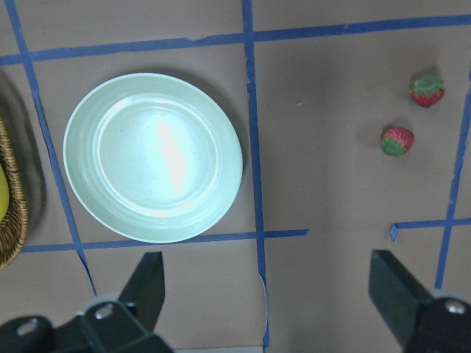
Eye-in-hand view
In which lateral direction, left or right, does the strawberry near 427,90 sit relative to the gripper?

Right

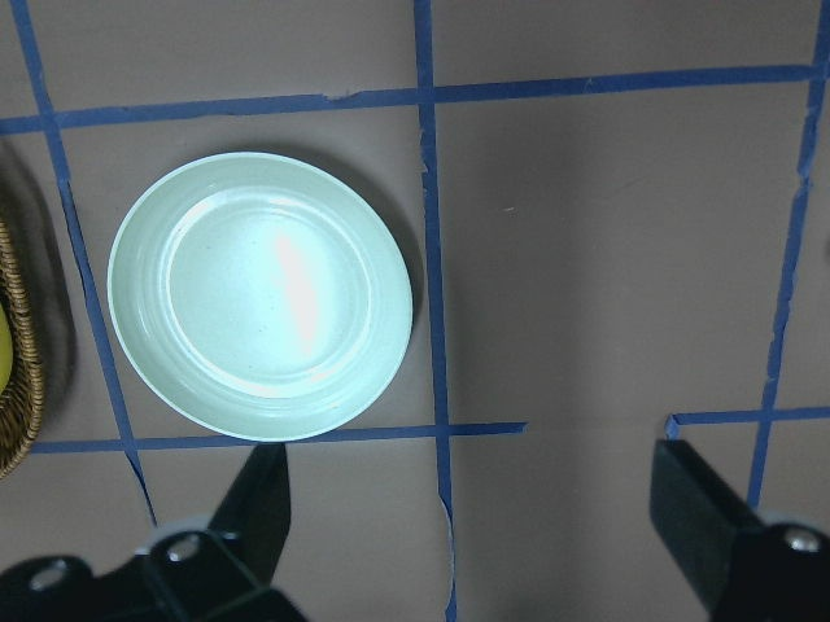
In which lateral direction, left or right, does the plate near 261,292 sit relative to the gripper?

Left

